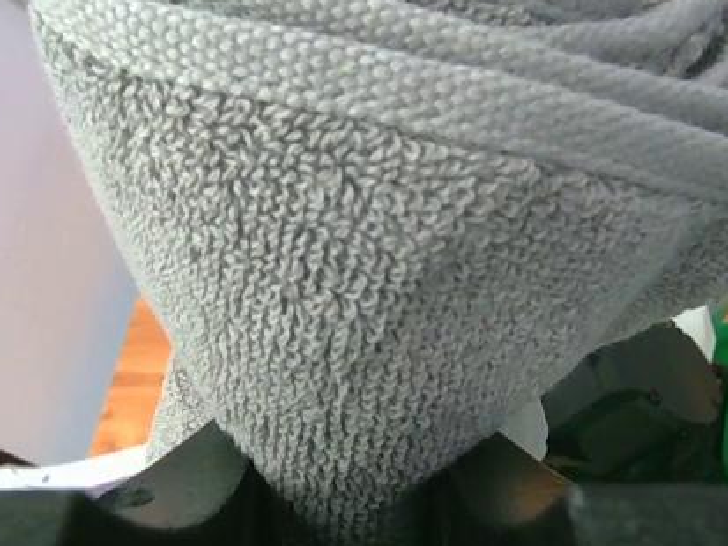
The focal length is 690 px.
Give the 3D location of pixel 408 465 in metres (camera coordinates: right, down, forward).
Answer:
(0.006, 0.025, 0.087)

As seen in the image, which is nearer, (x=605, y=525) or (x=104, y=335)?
(x=605, y=525)

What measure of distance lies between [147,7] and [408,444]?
0.059 m

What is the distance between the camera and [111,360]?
1.011 metres

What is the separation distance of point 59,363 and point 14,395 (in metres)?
0.072

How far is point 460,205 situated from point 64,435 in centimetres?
100.5

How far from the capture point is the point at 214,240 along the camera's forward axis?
0.072 m

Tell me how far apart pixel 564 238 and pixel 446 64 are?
22mm

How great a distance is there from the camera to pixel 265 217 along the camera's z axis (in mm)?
68

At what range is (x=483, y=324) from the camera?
0.076 metres

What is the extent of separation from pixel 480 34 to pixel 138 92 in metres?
0.033

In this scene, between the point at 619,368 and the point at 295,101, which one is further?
the point at 619,368

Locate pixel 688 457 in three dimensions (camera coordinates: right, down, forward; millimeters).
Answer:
(132, 75, 278)

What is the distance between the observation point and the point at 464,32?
6.3cm

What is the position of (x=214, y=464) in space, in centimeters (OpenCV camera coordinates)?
(-1.8, 2.4, 8.4)

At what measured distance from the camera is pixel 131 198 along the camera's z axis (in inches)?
2.90

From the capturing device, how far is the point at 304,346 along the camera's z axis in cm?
7.5

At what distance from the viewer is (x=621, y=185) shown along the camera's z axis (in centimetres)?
6.7

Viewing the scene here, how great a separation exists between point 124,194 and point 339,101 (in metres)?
0.027

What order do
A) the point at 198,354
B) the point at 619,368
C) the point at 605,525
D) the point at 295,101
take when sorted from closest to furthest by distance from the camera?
the point at 605,525 → the point at 295,101 → the point at 198,354 → the point at 619,368

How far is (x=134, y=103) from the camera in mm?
66

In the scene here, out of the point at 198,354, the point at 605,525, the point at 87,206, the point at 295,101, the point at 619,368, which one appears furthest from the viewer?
the point at 87,206

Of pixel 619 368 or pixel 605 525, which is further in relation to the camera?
pixel 619 368
